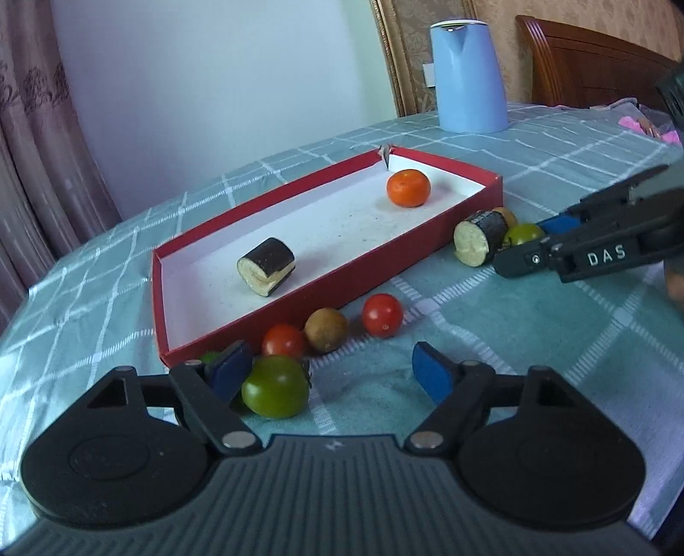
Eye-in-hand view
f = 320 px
[request] Locate a brown fruit with one point.
[reply] (326, 330)
